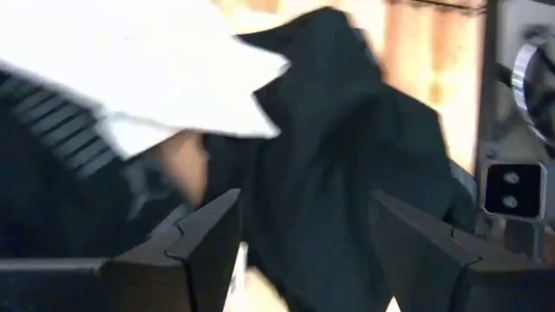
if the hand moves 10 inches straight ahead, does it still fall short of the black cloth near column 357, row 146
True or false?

false

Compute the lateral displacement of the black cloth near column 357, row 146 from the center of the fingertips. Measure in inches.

right by 2.1

